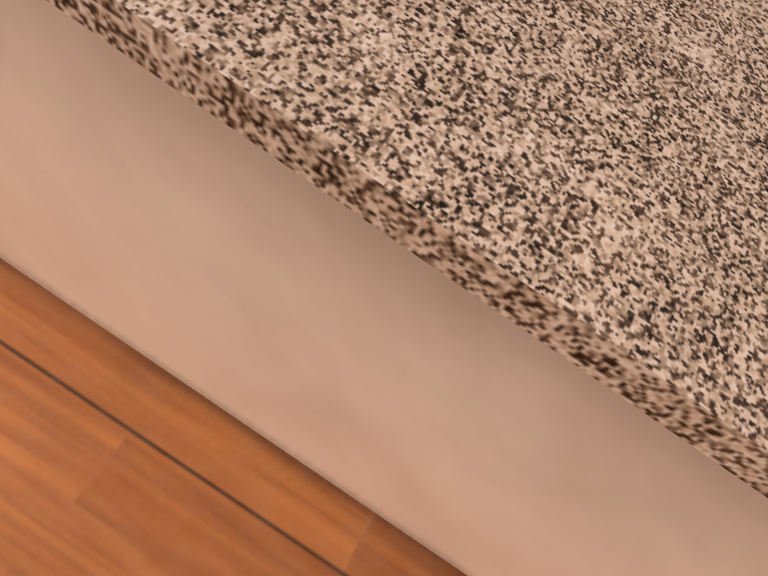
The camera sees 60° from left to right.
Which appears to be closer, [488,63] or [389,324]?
[488,63]

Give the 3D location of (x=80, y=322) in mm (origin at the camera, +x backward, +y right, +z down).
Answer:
(-1205, -550, 62)

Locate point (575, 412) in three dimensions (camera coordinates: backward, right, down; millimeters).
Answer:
(-623, 179, 117)

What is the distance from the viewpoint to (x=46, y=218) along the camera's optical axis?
3.082 feet

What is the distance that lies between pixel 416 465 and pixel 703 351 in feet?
1.924

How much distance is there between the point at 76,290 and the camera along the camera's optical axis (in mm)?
1124

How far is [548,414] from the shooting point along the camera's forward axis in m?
0.650

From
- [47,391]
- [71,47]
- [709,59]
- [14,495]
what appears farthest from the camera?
[47,391]

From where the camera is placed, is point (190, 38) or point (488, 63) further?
point (488, 63)

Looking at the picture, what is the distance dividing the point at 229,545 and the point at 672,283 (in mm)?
942

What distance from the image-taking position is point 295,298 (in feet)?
2.417

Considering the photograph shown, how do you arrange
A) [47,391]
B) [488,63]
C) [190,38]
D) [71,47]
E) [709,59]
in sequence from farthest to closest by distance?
[47,391], [71,47], [709,59], [488,63], [190,38]

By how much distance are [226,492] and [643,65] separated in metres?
0.963

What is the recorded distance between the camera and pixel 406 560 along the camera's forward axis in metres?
1.207

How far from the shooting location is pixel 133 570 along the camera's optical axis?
1.070m

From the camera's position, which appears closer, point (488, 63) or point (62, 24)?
point (488, 63)

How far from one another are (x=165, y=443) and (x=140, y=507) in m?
0.111

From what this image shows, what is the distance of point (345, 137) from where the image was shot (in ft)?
1.290

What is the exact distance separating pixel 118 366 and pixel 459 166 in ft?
3.168

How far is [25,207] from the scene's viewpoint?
3.112 ft

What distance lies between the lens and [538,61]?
47.5 centimetres

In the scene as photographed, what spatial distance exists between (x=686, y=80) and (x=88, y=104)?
1.771 ft

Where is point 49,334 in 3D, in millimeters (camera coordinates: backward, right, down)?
(-1180, -593, 82)
